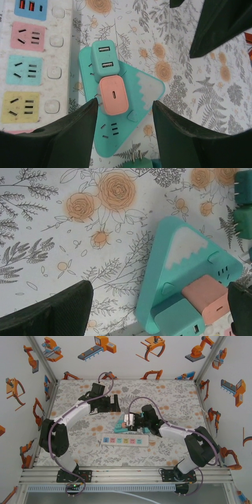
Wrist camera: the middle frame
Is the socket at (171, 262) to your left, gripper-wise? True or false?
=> False
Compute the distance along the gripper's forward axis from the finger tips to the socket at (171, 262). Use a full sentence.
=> In the pointing direction, the distance still to close between the jaws and the socket at (171, 262) is 2.5 in.
